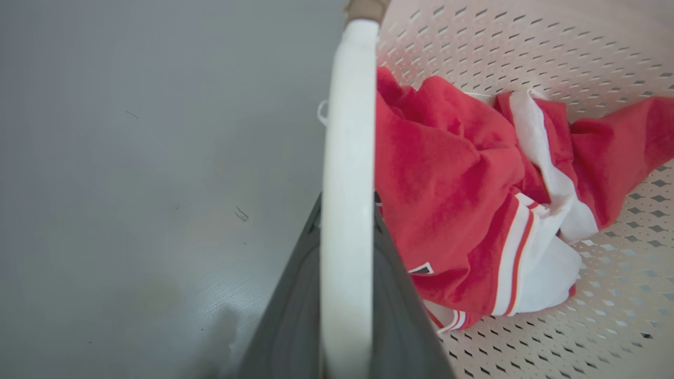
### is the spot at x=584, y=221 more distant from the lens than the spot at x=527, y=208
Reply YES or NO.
YES

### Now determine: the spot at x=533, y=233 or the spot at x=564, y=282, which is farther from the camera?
the spot at x=564, y=282

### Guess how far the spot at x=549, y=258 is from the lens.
8.0 inches

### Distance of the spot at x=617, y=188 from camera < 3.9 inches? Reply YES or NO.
NO

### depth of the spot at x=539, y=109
8.5 inches

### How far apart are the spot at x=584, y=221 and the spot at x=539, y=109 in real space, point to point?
4.2 inches

